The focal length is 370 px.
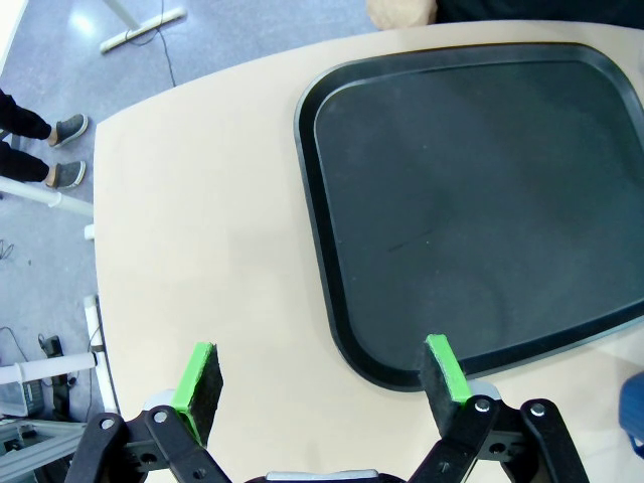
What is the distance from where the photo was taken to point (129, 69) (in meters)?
1.378

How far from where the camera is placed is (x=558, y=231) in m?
0.250

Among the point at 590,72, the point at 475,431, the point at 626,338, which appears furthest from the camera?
the point at 590,72

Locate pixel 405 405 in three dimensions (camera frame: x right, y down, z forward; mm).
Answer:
(63, 119, 254)

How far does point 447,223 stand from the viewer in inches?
10.34

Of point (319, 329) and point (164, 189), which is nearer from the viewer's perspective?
point (319, 329)

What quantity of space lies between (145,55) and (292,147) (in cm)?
155.8

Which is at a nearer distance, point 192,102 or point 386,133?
point 386,133

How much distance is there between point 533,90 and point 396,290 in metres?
0.218

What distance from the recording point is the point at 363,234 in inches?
10.62

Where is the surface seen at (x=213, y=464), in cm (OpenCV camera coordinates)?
(-2.6, 5.2, 7.4)

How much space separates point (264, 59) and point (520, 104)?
0.765ft

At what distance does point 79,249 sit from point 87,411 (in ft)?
2.241

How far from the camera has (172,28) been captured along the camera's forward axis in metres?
1.371

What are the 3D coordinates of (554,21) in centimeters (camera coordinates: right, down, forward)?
(24.6, -23.8, 27.3)

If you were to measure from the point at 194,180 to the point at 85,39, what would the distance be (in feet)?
6.648

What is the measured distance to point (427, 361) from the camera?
127mm

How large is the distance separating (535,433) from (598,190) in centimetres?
27.0

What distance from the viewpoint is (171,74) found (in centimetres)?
132.9

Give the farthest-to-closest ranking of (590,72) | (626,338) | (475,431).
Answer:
(590,72) > (626,338) > (475,431)

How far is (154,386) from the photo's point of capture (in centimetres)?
27.9

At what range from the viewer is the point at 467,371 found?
0.784 ft
